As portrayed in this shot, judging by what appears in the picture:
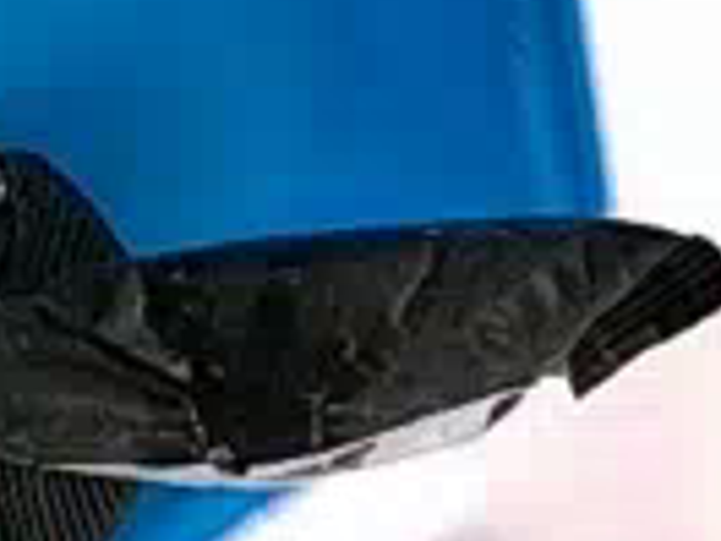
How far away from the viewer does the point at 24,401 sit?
0.415ft

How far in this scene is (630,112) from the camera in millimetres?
391

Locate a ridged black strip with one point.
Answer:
(652, 314)

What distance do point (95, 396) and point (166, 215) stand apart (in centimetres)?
17.3

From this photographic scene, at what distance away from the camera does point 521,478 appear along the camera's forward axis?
42.7cm

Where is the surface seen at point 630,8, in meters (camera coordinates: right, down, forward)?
(0.086, -0.082, 0.373)

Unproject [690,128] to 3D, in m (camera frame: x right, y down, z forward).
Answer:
(0.117, -0.050, 0.412)

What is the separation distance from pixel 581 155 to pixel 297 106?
76 mm

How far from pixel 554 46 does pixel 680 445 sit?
0.911 ft

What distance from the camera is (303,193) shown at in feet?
1.019

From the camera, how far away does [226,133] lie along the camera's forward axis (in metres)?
0.296

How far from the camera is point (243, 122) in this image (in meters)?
0.298

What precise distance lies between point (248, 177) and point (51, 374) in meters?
0.181

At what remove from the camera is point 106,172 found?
28.2cm

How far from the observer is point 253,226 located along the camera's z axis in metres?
0.309
